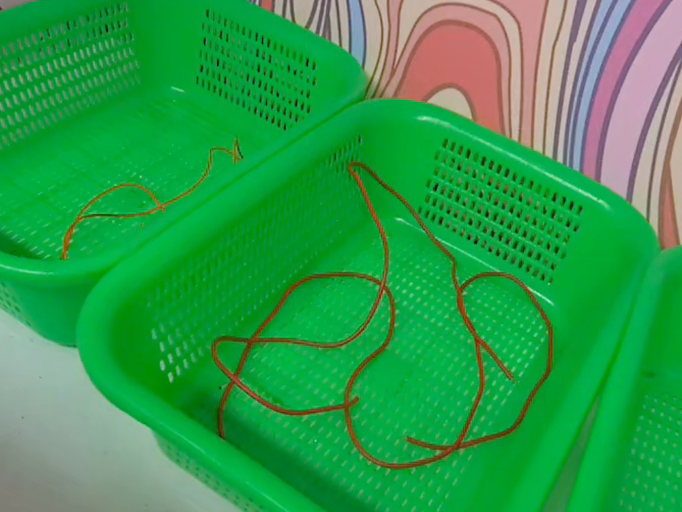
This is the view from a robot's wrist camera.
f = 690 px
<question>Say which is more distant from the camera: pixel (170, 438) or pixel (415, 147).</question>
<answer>Pixel (415, 147).</answer>
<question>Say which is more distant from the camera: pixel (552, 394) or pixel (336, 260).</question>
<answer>Pixel (336, 260).</answer>
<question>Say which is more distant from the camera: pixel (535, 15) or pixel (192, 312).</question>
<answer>Pixel (535, 15).</answer>
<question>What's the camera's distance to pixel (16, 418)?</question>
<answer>Approx. 0.434 metres.</answer>
